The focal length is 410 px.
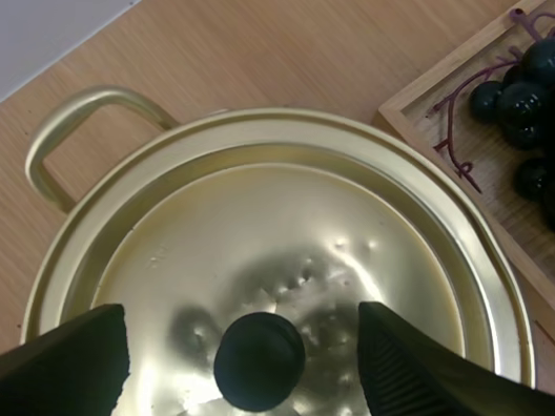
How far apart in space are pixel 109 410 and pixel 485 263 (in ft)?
0.40

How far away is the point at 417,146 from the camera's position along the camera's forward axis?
0.20 meters

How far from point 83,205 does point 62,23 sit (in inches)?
6.32

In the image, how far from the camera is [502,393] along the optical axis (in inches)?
2.40

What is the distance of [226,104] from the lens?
23.4 centimetres

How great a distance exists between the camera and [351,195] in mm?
148

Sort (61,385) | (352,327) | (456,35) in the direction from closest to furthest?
(61,385) → (352,327) → (456,35)

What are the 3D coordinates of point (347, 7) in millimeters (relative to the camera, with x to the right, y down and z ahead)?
(41, -117, 240)

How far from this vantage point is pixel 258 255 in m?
0.14

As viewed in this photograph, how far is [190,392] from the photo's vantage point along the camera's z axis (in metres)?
0.13

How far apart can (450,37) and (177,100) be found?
0.525 feet

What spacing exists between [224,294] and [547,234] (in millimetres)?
164

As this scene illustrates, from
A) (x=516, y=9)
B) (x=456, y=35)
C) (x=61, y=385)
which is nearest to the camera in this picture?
(x=61, y=385)

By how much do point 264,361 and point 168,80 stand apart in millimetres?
183

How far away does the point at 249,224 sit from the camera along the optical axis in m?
0.15

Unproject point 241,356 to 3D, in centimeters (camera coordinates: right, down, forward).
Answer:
(-1.0, 4.0, 11.0)

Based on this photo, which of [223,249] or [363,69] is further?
[363,69]

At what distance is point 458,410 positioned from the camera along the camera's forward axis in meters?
0.06

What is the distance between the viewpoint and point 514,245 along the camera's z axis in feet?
0.61

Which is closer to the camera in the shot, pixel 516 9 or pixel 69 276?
pixel 69 276

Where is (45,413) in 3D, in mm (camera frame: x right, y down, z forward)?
(-44, 39, 76)

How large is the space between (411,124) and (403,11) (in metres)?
0.07
